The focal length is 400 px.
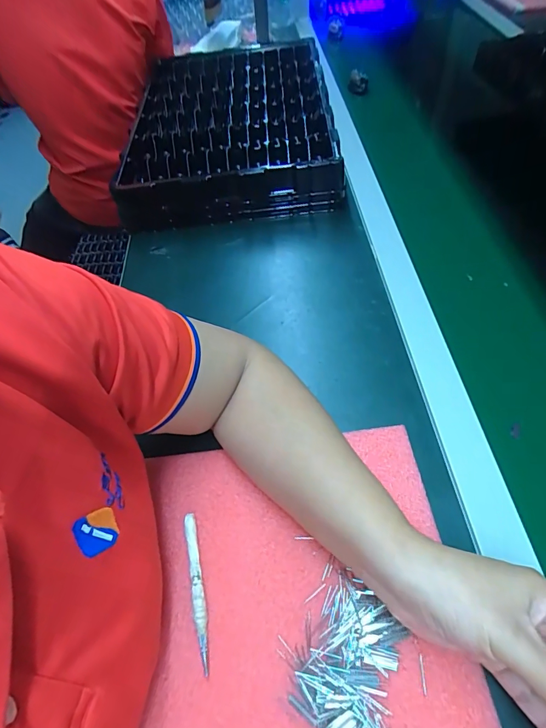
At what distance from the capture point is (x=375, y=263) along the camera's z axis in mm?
516

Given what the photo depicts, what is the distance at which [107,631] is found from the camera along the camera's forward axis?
22.7 centimetres

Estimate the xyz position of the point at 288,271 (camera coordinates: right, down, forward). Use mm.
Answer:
(21, -124, 535)

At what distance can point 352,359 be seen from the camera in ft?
1.458

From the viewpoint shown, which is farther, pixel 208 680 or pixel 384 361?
pixel 384 361

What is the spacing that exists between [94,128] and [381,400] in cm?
83.1

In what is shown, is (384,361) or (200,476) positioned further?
(384,361)

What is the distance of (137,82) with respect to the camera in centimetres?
80.8

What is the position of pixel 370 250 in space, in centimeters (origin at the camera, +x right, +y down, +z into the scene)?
(13.0, -15.1, 53.1)

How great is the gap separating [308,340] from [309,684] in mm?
315

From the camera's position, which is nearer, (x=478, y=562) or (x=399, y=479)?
(x=478, y=562)

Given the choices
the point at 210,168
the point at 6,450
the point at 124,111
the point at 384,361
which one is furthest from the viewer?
the point at 124,111

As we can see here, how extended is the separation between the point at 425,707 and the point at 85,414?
0.287 metres

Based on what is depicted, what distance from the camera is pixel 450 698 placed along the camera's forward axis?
0.260 m

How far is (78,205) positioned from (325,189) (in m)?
0.729

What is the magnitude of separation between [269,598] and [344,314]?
0.309 metres

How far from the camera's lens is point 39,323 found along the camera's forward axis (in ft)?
0.672

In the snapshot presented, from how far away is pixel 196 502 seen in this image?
0.353 metres

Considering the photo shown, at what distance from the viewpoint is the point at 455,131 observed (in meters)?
0.898

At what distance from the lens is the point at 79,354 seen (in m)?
0.220

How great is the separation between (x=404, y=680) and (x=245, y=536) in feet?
0.482

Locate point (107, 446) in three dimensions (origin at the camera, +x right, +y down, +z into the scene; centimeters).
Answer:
(-10.8, 5.4, 25.9)

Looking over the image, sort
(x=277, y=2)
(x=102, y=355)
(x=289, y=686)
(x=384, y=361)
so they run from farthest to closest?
(x=277, y=2) > (x=384, y=361) > (x=289, y=686) > (x=102, y=355)
